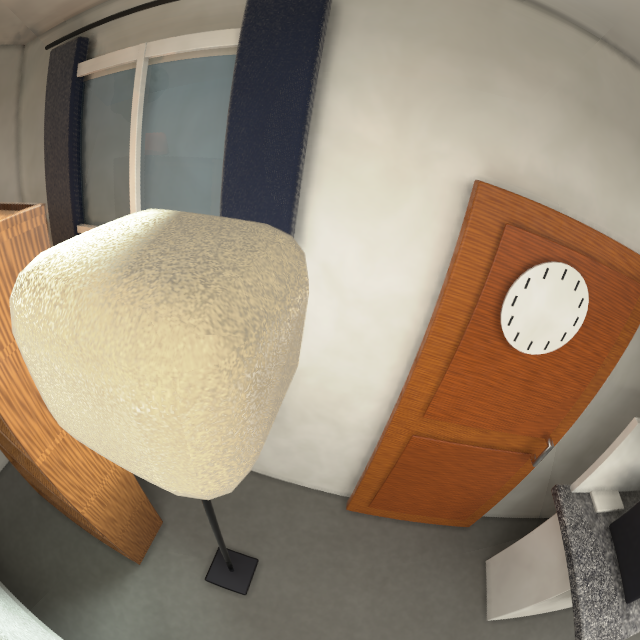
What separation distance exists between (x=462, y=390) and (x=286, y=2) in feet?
5.084

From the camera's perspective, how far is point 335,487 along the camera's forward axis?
6.350 feet

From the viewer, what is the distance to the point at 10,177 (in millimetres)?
1169

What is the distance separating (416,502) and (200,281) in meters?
1.916

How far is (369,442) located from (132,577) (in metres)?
1.666

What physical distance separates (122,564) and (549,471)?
2727mm

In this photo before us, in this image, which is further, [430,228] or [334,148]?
[430,228]

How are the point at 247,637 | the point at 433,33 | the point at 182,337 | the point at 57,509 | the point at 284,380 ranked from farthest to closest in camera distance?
1. the point at 57,509
2. the point at 247,637
3. the point at 433,33
4. the point at 284,380
5. the point at 182,337

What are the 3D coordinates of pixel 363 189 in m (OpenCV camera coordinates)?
(0.148, -0.443, 1.006)

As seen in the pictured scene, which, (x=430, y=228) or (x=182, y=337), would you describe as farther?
(x=430, y=228)

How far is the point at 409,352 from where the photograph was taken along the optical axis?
1287 millimetres

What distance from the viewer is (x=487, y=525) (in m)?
1.795

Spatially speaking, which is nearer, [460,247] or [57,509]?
[460,247]

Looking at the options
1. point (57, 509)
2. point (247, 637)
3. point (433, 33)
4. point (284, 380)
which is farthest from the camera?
point (57, 509)

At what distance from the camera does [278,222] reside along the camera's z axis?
1.026m

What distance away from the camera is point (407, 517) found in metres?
1.806

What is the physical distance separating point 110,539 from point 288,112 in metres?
1.917

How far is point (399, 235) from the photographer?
1059 millimetres

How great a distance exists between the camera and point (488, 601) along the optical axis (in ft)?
4.116

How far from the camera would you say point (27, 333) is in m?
0.272

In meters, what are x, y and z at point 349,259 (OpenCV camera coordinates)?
(0.108, -0.222, 1.144)

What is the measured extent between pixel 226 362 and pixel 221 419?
0.064 metres

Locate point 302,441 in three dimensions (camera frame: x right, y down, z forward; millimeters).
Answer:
(-101, 702, 1735)
